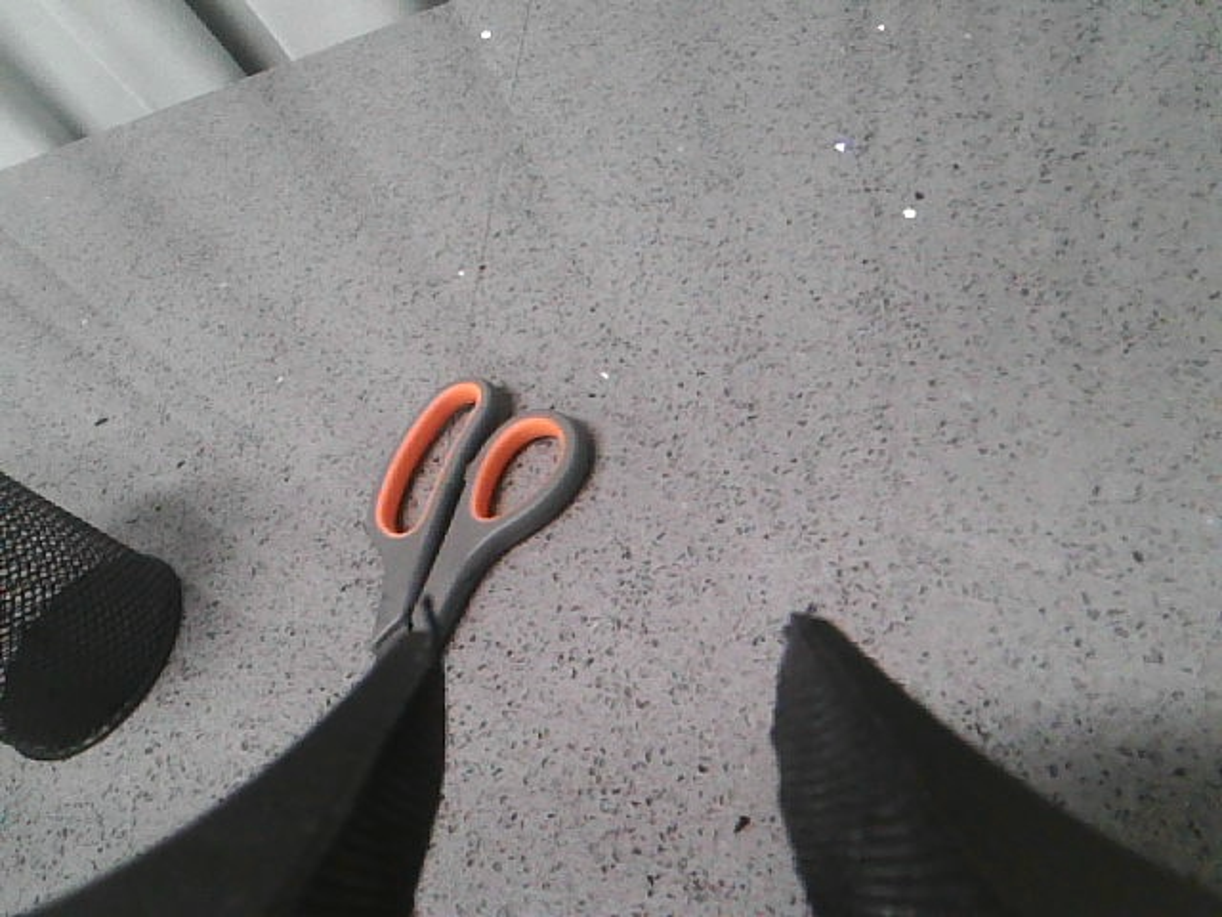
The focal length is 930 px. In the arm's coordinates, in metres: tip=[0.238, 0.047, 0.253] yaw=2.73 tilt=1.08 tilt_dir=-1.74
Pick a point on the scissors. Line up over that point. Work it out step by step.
Scissors: at (464, 491)
Going straight down, the gripper lands at: (876, 907)
Error right in the picture ≈ -0.109 m
Error up in the picture ≈ 0.138 m
Picture right, in the arm's axes = (cos(yaw), sin(yaw)) = (cos(2.73), sin(2.73)) = (-0.916, 0.400)
Picture up, in the arm's axes = (-sin(yaw), cos(yaw)) = (-0.400, -0.916)
Move = error right × picture right + error up × picture up = -0.109 × (-0.916, 0.400) + 0.138 × (-0.400, -0.916) = (0.045, -0.170) m
Target = tip + move = (0.238, 0.047) + (0.045, -0.170) = (0.283, -0.123) m
Distance to move = √(0.045² + (-0.170)²) = 0.176 m
Lined up before moving (within 0.02 m)? 0.176 ≥ 0.02, so no
